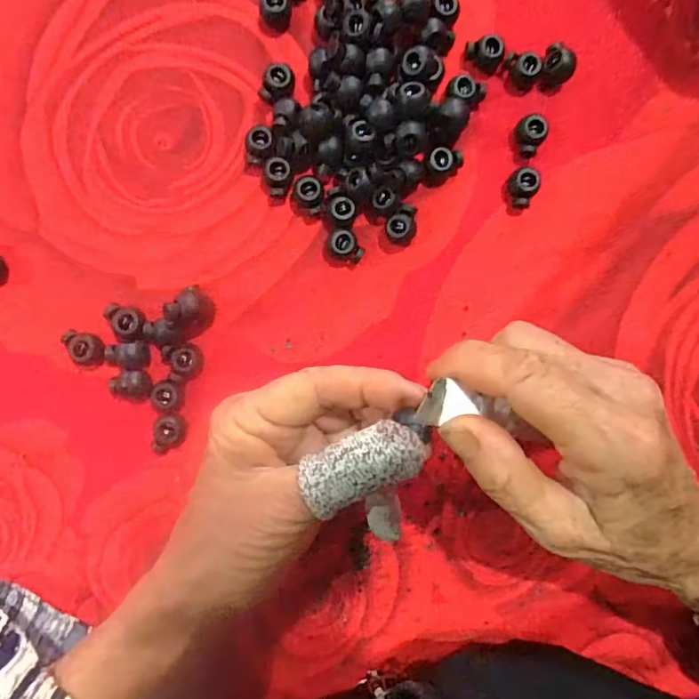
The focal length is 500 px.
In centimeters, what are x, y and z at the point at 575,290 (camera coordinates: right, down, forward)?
(11.7, -3.0, 25.8)

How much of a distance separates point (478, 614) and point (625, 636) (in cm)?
7.8

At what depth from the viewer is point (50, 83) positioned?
24.2cm

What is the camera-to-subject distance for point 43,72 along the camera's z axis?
241mm

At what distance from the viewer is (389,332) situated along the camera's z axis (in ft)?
0.835

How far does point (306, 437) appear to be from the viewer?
0.708ft

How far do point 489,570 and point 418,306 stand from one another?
137 mm

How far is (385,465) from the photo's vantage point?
6.91 inches

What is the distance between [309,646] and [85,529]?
0.408 feet

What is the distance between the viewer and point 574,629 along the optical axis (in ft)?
0.822

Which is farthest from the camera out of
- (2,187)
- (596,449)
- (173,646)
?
(2,187)

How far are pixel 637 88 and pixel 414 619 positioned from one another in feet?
0.963

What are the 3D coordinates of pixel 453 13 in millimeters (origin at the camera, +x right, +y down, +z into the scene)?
(51, -164, 244)

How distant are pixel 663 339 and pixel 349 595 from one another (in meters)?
0.209

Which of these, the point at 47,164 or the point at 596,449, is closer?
the point at 596,449

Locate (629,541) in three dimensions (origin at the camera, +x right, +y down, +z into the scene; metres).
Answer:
(0.094, 0.065, 0.169)

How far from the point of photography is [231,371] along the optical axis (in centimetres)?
25.2

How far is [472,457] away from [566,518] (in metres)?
0.037

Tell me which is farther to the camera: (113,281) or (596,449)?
(113,281)

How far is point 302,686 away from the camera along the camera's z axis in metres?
0.246

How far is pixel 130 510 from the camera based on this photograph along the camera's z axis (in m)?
0.250

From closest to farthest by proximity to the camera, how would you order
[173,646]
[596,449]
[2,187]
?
[596,449]
[173,646]
[2,187]
